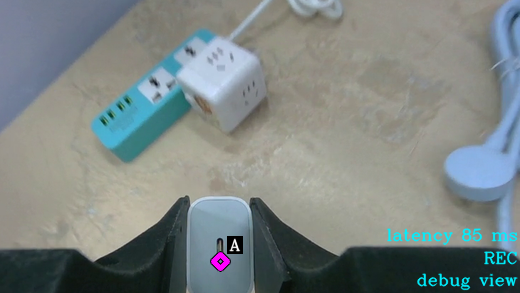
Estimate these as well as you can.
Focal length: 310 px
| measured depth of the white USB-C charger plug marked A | 5 inches |
